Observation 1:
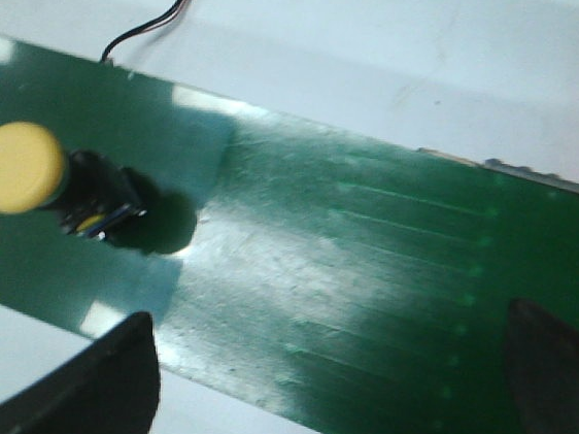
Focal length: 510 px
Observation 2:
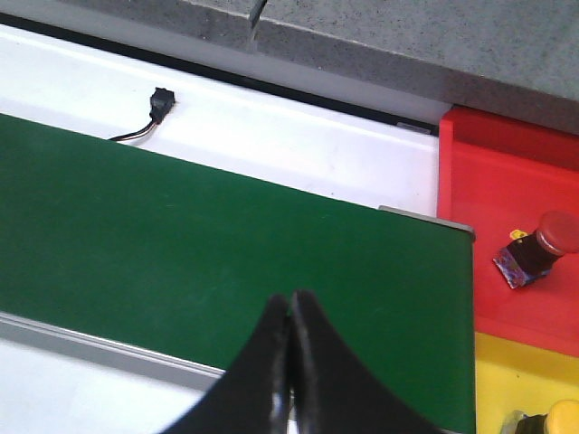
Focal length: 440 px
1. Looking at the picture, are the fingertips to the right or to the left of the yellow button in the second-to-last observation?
right
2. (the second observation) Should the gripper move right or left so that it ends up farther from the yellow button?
left
